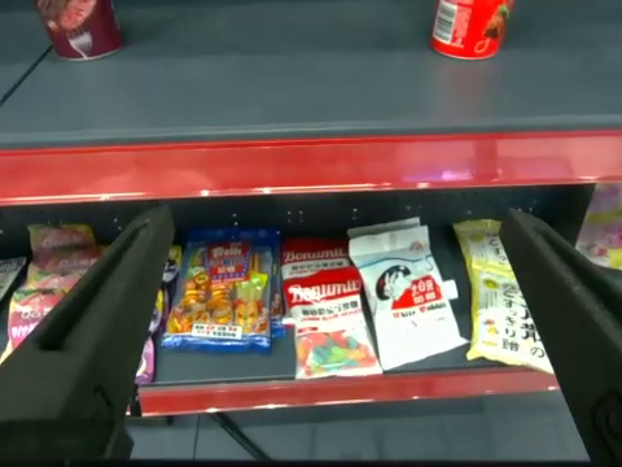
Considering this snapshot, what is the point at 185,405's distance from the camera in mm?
608

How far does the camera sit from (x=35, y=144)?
0.308 metres

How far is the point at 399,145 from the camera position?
0.315 metres

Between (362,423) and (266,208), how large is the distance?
1.745 ft

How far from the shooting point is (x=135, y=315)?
0.313ft

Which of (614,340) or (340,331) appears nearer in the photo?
(614,340)

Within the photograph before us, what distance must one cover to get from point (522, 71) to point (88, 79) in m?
0.390

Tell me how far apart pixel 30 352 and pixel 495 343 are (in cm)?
64.8

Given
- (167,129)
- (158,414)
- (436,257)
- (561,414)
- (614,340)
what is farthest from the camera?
(561,414)

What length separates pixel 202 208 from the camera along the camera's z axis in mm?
750

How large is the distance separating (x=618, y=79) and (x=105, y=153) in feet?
1.399

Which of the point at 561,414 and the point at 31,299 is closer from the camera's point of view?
the point at 31,299

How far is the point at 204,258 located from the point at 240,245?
66 mm

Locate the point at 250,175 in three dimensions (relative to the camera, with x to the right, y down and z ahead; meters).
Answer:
(-0.045, -0.042, 0.317)

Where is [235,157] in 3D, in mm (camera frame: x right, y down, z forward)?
(-55, -55, 313)

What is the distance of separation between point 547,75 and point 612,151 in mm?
95

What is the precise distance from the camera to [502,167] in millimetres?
322

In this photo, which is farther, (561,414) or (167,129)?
(561,414)

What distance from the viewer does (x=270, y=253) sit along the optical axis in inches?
28.93

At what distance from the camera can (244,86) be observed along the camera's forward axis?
14.44 inches

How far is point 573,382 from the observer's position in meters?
0.094

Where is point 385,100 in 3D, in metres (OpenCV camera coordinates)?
(0.061, -0.107, 0.347)

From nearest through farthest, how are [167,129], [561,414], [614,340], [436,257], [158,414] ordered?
1. [614,340]
2. [167,129]
3. [158,414]
4. [436,257]
5. [561,414]
